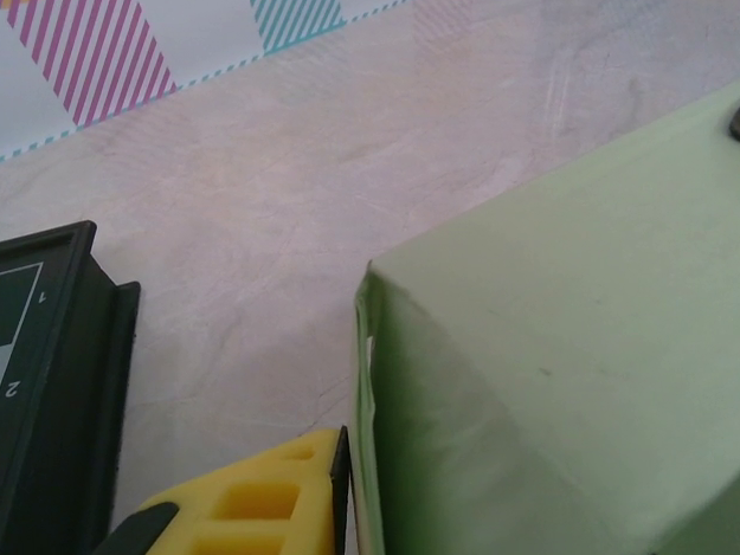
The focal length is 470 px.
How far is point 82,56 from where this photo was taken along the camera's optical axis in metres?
0.352

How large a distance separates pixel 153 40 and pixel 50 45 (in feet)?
0.238

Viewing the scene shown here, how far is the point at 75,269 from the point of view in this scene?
17.7 cm

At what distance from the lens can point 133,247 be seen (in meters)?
0.246

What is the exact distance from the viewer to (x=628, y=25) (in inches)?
13.73

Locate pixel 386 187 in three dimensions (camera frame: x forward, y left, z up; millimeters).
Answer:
(253, -9, 49)

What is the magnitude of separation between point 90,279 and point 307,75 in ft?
0.801

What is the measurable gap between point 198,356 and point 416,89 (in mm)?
234

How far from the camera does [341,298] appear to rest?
8.03 inches

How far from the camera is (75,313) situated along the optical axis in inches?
6.64

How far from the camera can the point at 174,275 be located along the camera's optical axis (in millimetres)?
228

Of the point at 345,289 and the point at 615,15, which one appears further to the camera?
the point at 615,15

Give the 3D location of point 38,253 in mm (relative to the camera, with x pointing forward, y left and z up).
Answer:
(186, 135, 10)

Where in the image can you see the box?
(562, 350)

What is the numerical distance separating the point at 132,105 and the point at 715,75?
0.427 metres

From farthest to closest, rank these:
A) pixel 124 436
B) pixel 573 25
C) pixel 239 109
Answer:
pixel 573 25
pixel 239 109
pixel 124 436

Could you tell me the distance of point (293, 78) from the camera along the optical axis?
36.2 cm

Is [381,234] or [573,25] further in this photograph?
[573,25]
